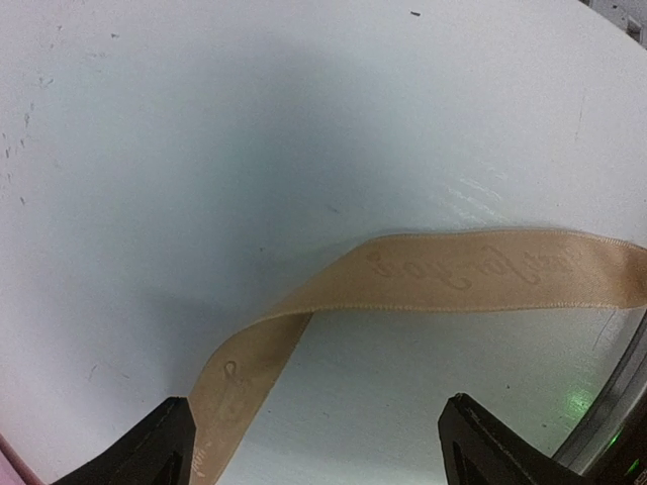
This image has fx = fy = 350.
What's farther from the viewpoint: the spot at x=559, y=216 or the spot at x=152, y=113?
a) the spot at x=559, y=216
b) the spot at x=152, y=113
Answer: b
The spot at x=393, y=96 is how far from the camera?
a) 0.065 m
b) 0.099 m
Answer: b
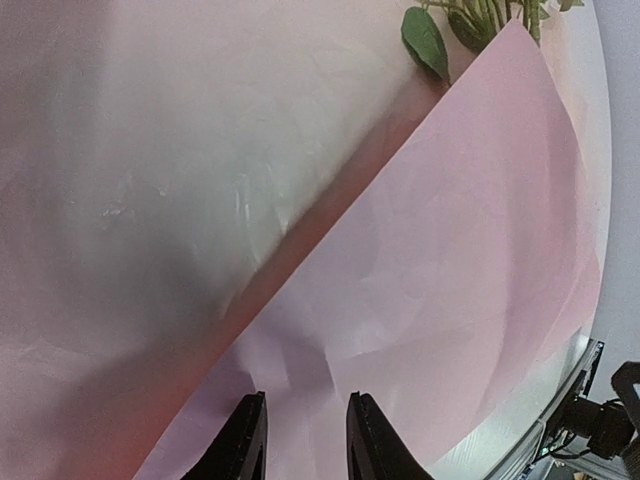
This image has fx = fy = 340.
What's farther from the viewpoint: the spot at x=338, y=399 or the spot at x=75, y=353?
a) the spot at x=338, y=399
b) the spot at x=75, y=353
Answer: a
The spot at x=181, y=402 is how far from the camera?
a) 0.200 m
b) 0.046 m
c) 0.096 m
d) 0.415 m
Answer: c
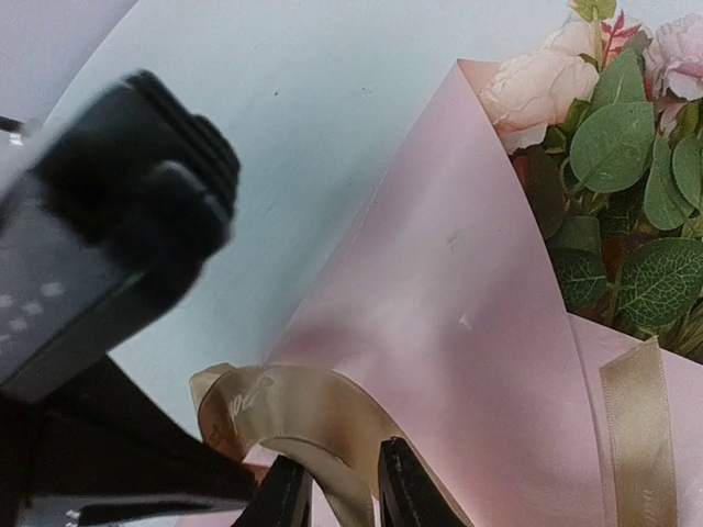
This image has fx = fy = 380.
The spot at x=488, y=304 is how far from the camera?
a) 0.242 m
b) 0.127 m
Answer: b
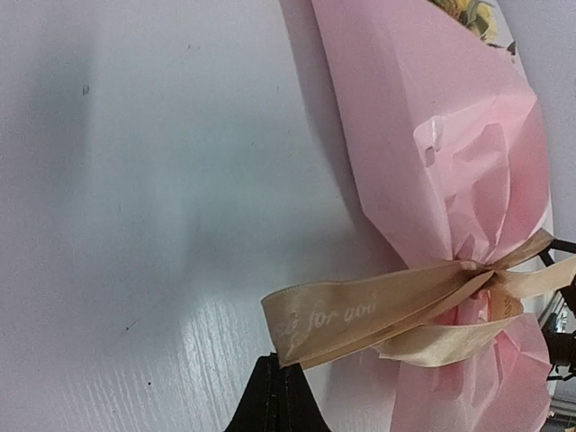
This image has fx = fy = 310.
The spot at x=453, y=139 is how far from the camera?
a) 0.051 m
b) 0.031 m
c) 0.135 m
d) 0.083 m
Answer: c
